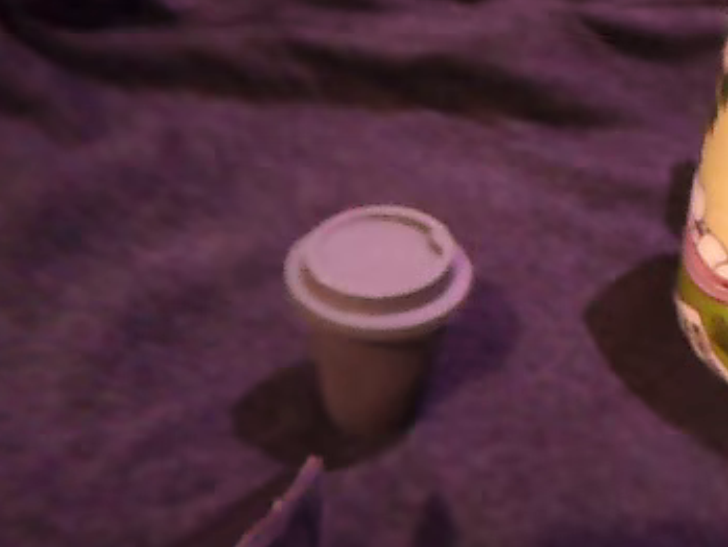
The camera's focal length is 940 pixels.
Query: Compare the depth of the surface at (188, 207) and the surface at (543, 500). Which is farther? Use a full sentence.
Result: In this photo, of the surface at (188, 207) and the surface at (543, 500), the more distant one is the surface at (188, 207).
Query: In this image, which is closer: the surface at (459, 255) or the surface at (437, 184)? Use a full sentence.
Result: For the surface at (459, 255) versus the surface at (437, 184), closer to the camera is the surface at (459, 255).
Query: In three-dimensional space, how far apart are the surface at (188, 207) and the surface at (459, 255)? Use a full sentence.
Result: The actual distance between the surface at (188, 207) and the surface at (459, 255) is close to 9.8 centimetres.
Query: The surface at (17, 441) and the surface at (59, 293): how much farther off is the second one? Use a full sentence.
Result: The surface at (59, 293) sits deeper in the scene than the surface at (17, 441), by 3.5 centimetres.
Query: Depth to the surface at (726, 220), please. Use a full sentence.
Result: In this image, the depth of the surface at (726, 220) is roughly 19.4 centimetres.
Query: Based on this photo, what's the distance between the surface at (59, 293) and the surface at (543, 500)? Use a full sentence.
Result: The surface at (543, 500) lies at a distance from the surface at (59, 293) of about 12.6 centimetres.
